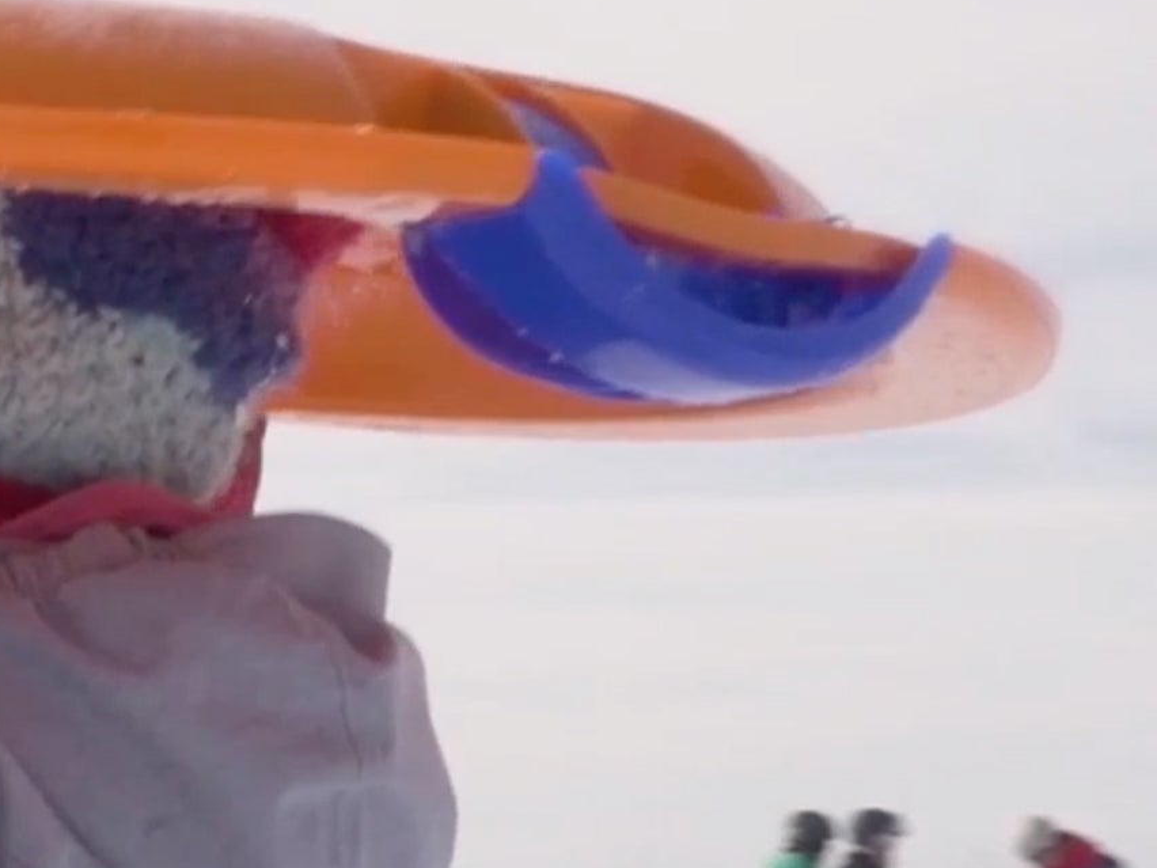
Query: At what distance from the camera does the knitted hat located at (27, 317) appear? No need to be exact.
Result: 1.5 meters
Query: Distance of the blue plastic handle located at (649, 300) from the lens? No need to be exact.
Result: 1.6 meters
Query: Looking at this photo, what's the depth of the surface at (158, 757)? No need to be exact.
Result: 1.5 meters
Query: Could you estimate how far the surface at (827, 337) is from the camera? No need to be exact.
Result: 1.6 meters
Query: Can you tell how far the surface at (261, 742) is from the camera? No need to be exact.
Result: 1.5 meters
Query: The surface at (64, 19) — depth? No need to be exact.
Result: 1.5 meters
